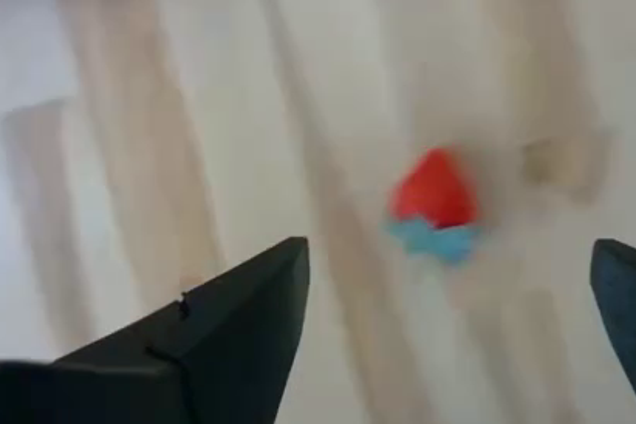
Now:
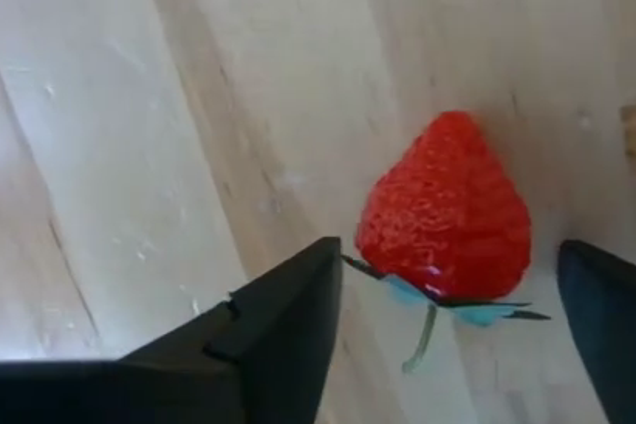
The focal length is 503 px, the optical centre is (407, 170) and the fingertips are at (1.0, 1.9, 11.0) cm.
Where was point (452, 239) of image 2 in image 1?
[434, 203]
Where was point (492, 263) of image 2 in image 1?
[457, 213]
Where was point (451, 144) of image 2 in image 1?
[432, 162]
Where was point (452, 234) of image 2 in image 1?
[434, 201]
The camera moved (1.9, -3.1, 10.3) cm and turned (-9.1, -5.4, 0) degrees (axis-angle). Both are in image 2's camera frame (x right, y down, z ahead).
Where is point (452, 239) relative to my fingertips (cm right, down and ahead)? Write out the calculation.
Same point in image 1: (434, 203)
Lens distortion: small
With the camera's turn undone = (434, 203) rotated by (9.1, 5.4, 0) degrees = (482, 123)
Shift in y = 123 − 239 = -116 px
Pixels from centre = 123 − 170 = -47 px
Depth = (focal length × move down − pixels from centre × move ahead) ÷ shift = (503 × (-3.1) − (-47) × 10.3) ÷ (-116) = (-1559.3 − (-484.1)) ÷ (-116) = -1075.2 ÷ (-116) = 9.3 cm
Right of the camera = (x − centre x) × depth ÷ focal length = (452 − 407) × 9.3 ÷ 503 = 0.8 cm
Down from the camera = (y − centre y) × depth ÷ focal length = (239 − 170) × 9.3 ÷ 503 = 1.3 cm
From the fingertips = (right, down, depth) − fingertips = (0.8, 1.3, 9.3) − (1.0, 1.9, 11.0) = (-0.2, -0.6, -1.7) cm
Is that point where the fingertips would close? maybe
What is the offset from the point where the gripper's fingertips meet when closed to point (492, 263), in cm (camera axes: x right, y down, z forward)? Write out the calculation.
Same point in image 1: (457, 213)
Lens distortion: small
With the camera's turn undone = (457, 213) rotated by (9.1, 5.4, 0) degrees = (505, 133)
Shift in y = 133 − 263 = -130 px
Pixels from centre = 133 − 170 = -37 px
Depth = (focal length × move down − pixels from centre × move ahead) ÷ shift = (503 × (-3.1) − (-37) × 10.3) ÷ (-130) = (-1559.3 − (-381.1)) ÷ (-130) = -1178.2 ÷ (-130) = 9.1 cm
Right of the camera = (x − centre x) × depth ÷ focal length = (492 − 407) × 9.1 ÷ 503 = 1.5 cm
Down from the camera = (y − centre y) × depth ÷ focal length = (263 − 170) × 9.1 ÷ 503 = 1.7 cm
From the fingertips = (right, down, depth) − fingertips = (1.5, 1.7, 9.1) − (1.0, 1.9, 11.0) = (0.5, -0.2, -1.9) cm
Is that point where the fingertips would close? yes
